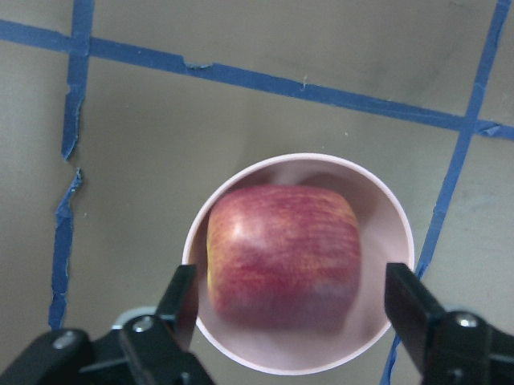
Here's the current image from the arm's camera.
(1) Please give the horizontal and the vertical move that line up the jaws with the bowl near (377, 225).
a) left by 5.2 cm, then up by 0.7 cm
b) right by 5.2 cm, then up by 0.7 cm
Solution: b
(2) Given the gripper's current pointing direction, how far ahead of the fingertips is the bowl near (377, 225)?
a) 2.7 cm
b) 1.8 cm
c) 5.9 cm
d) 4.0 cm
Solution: c
